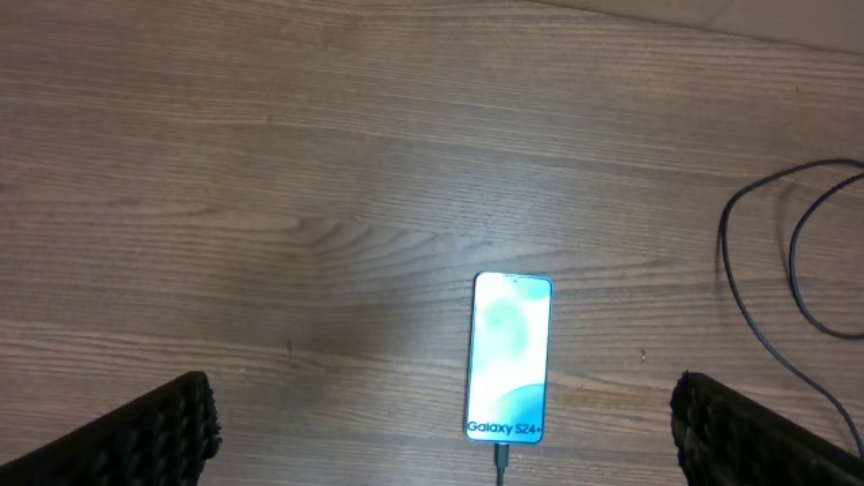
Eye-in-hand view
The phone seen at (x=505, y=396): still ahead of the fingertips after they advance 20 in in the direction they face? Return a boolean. false
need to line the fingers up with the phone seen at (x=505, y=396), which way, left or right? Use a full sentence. Compared with the jaws, the phone seen at (x=505, y=396) is off to the right.
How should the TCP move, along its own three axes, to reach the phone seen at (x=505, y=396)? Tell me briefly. Go 2.7 in right, 9.4 in down and 9.4 in forward.
